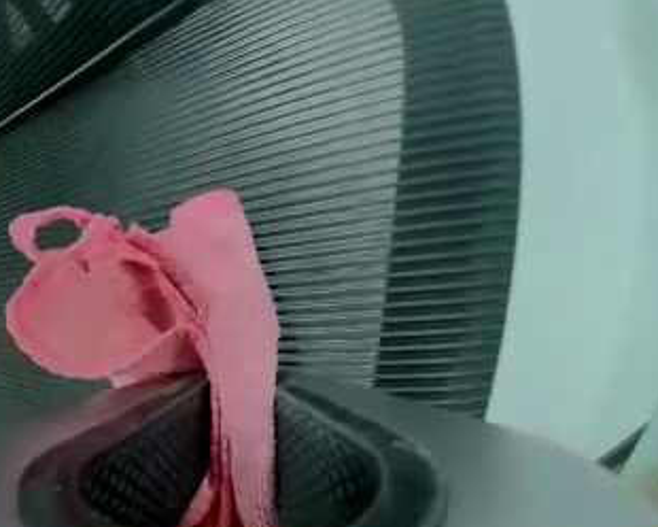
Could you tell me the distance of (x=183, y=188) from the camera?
125 mm

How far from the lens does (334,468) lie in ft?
0.252

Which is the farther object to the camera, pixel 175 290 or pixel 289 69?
pixel 289 69

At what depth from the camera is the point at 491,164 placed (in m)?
0.112

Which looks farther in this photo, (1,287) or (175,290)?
(1,287)

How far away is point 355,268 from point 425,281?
0.026 meters

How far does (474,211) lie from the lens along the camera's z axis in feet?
0.381

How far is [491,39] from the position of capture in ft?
0.341

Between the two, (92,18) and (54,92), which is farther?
(54,92)

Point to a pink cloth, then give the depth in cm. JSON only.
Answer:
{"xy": [143, 298], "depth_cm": 9.7}

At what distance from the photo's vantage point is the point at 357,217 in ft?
0.395

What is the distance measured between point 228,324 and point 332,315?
45 mm

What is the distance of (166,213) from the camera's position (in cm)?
12.7

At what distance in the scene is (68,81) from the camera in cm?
10.6

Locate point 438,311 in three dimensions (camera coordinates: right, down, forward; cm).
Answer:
(4.1, 1.8, 12.2)

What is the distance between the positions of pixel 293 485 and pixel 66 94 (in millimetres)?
204

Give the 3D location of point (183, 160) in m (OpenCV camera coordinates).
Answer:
(-0.062, -0.044, 0.124)

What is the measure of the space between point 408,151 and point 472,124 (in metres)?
0.026
